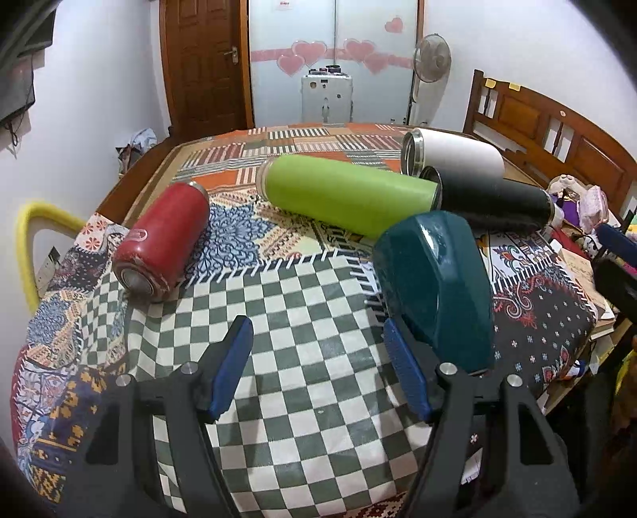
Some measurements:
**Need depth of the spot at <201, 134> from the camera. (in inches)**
86.7

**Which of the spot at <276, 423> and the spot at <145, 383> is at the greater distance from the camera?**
spot at <276, 423>

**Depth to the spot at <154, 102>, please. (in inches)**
66.2

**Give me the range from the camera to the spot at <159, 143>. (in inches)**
33.0

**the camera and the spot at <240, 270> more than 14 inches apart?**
No

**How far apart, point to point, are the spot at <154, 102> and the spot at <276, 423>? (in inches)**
110.7

